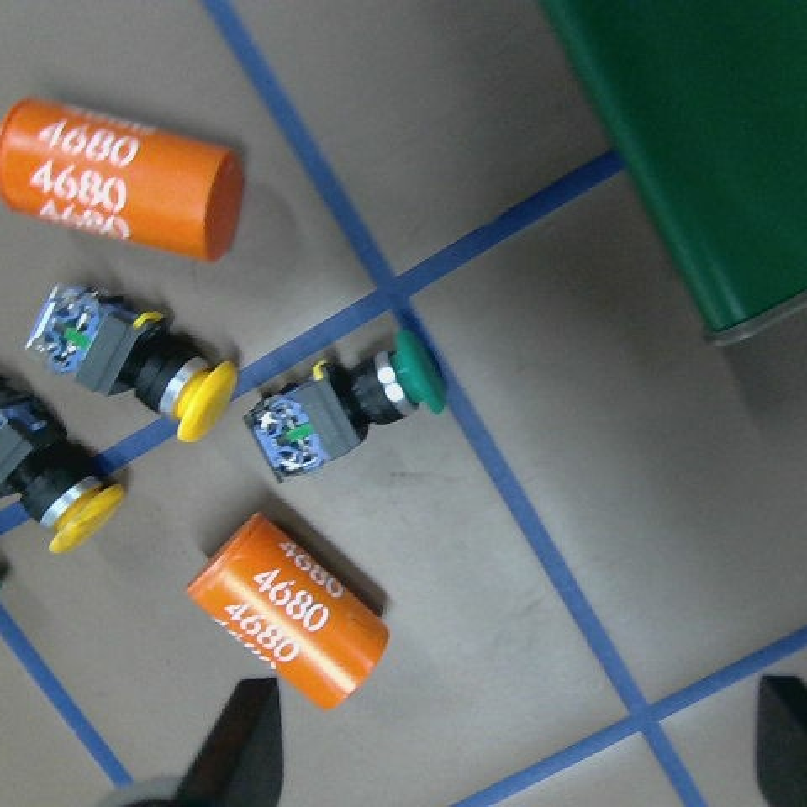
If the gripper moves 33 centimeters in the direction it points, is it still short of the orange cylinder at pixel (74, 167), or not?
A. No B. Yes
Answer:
A
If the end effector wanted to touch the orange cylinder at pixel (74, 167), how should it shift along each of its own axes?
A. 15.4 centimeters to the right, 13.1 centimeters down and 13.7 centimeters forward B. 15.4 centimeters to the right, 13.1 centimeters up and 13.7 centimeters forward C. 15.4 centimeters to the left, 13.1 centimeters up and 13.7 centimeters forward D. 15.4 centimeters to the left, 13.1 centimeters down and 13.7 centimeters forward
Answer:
C
